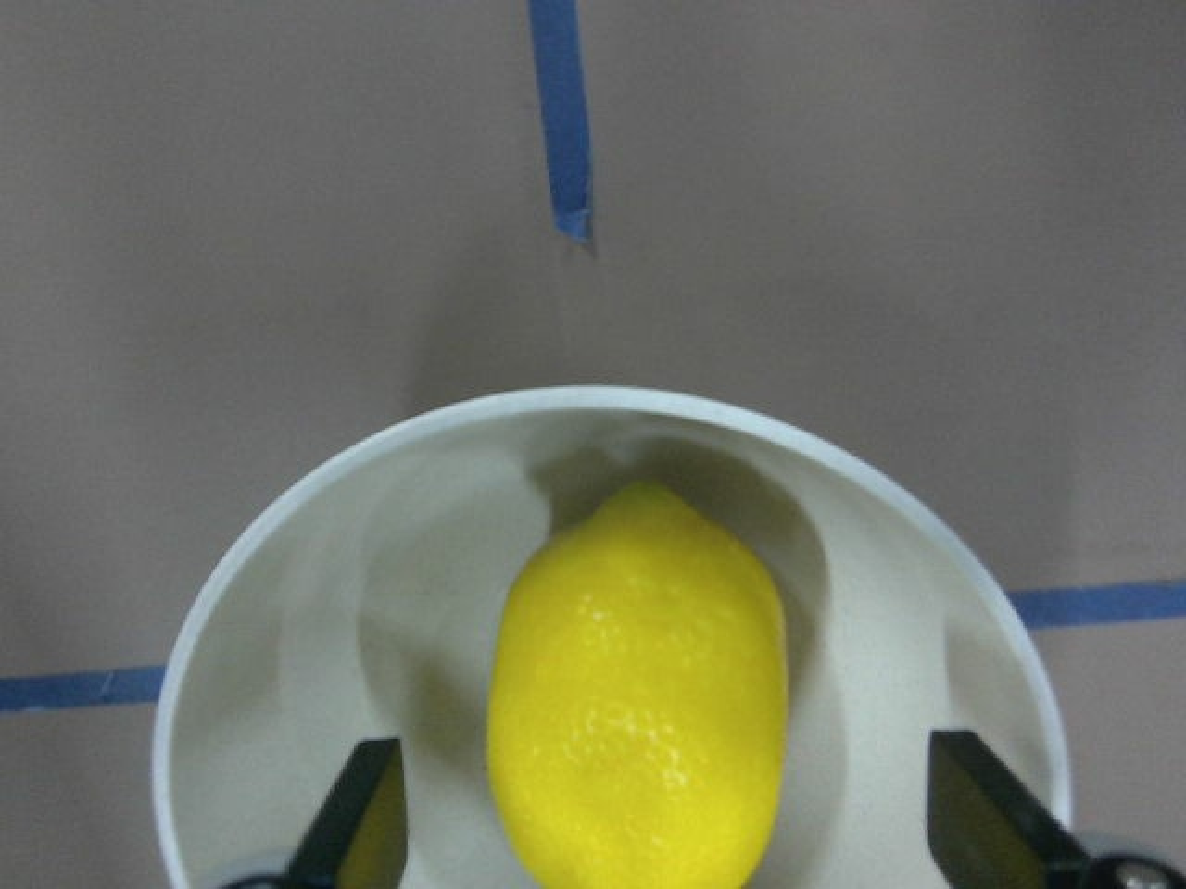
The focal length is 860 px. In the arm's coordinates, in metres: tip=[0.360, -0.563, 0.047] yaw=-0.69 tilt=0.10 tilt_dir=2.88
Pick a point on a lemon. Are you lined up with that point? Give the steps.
Lemon: at (638, 697)
Going straight down, the gripper lands at: (660, 754)
Offset right in the image ≈ -0.004 m
Offset up in the image ≈ 0.014 m
Image right, in the arm's axes = (cos(yaw), sin(yaw)) = (cos(-0.69), sin(-0.69)) = (0.771, -0.637)
Image up, in the arm's axes = (-sin(yaw), cos(yaw)) = (0.637, 0.771)
Move = offset right × image right + offset up × image up = -0.004 × (0.771, -0.637) + 0.014 × (0.637, 0.771) = (0.006, 0.013) m
Target = tip + move = (0.360, -0.563) + (0.006, 0.013) = (0.366, -0.550) m
Distance to move = √(0.006² + 0.013²) = 0.014 m
Lined up (within 0.02 m)? 0.014 < 0.02, so yes
